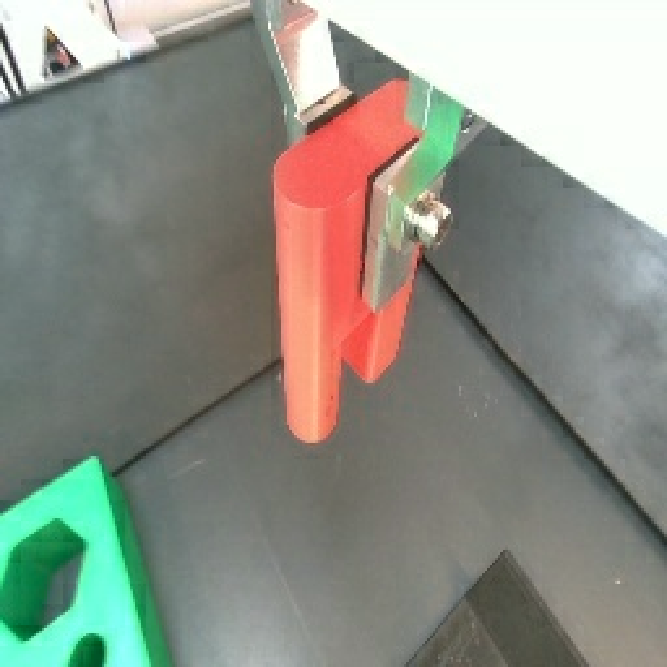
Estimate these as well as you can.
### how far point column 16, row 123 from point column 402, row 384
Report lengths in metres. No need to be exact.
0.33 m

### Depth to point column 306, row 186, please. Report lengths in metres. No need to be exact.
0.12 m

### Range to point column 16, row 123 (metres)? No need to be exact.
0.28 m

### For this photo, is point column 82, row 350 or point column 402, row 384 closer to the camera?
point column 82, row 350

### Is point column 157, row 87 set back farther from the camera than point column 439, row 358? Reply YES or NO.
NO

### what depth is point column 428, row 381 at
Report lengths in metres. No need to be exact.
0.38 m

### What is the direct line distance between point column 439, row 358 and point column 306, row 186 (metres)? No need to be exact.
0.29 m

